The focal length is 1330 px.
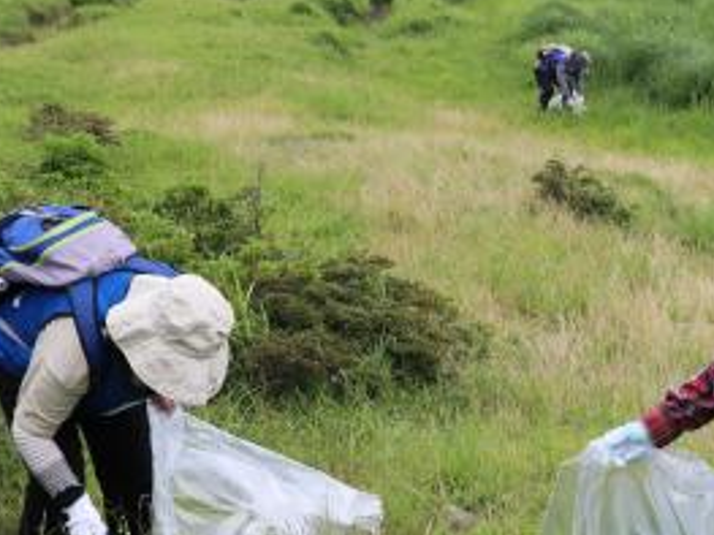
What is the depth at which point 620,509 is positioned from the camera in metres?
3.54

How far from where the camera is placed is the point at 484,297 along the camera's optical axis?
8.19 metres

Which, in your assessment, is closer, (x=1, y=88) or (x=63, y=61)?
(x=1, y=88)

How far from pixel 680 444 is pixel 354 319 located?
70.0 inches

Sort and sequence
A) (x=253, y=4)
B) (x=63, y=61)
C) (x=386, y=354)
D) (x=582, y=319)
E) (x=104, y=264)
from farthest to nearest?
(x=253, y=4)
(x=63, y=61)
(x=582, y=319)
(x=386, y=354)
(x=104, y=264)

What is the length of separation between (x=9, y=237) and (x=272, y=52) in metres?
15.2

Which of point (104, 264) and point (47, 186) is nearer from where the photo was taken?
point (104, 264)

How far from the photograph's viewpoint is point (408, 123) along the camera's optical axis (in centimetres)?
1521

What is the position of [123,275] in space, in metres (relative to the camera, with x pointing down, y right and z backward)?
(0.03, -0.69, -4.06)

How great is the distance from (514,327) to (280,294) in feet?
5.00

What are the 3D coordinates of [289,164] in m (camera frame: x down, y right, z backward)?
(-0.89, -0.58, -11.87)

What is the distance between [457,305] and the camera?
25.8 ft

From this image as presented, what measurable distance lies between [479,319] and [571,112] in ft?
31.6

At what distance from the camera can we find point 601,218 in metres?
10.2

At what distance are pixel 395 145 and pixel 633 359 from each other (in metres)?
6.66

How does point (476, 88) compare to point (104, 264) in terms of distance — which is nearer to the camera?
point (104, 264)

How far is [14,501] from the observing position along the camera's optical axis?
15.6 ft

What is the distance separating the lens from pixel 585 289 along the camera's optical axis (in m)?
8.29

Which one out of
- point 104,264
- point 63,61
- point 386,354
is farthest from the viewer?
point 63,61

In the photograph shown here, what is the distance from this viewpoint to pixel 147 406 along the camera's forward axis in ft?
13.7

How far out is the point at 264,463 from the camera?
4.58 m

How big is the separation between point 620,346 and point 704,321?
0.78 m

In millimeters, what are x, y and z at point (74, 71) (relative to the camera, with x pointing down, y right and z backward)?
(-2286, -3309, -16499)
